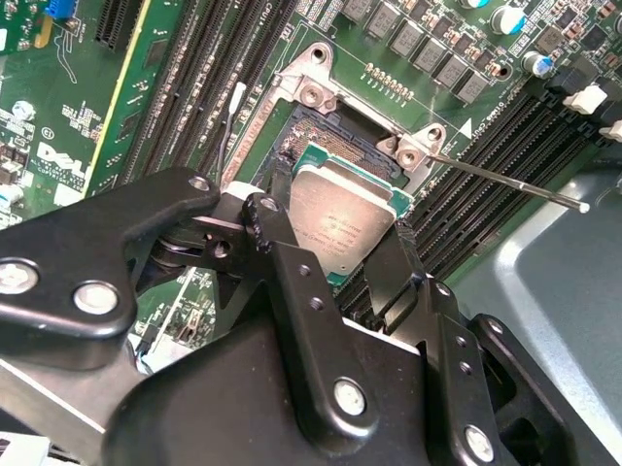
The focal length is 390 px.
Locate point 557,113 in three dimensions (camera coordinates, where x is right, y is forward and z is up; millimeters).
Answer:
(92, 142, 44)

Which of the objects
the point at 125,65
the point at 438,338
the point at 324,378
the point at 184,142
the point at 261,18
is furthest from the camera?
the point at 184,142

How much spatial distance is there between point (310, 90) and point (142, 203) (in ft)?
0.275

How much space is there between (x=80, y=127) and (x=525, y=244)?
20.5 centimetres

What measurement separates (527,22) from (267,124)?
0.332 feet

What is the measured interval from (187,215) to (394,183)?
10.1 cm

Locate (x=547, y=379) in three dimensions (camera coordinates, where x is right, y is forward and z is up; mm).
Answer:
(64, 102, -40)

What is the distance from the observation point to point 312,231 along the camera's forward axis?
0.149 metres

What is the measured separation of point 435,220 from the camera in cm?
17.9

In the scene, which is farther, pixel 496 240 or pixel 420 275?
pixel 496 240

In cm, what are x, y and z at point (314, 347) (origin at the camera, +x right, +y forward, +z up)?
(0.1, 6.7, -2.0)

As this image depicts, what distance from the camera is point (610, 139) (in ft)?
0.483

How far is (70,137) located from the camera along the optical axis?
16.5cm

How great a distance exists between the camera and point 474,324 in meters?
0.116

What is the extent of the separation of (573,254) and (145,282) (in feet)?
0.524

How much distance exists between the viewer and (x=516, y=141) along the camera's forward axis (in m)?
0.156

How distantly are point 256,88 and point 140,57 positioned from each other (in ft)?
0.141

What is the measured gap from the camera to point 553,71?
5.60 inches

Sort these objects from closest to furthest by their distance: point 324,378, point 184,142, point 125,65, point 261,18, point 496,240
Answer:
point 324,378 < point 125,65 < point 261,18 < point 184,142 < point 496,240

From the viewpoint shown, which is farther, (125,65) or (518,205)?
(518,205)

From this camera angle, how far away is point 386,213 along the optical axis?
0.474 feet

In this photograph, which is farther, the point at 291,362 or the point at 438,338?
the point at 438,338

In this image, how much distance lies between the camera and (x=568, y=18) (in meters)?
0.133
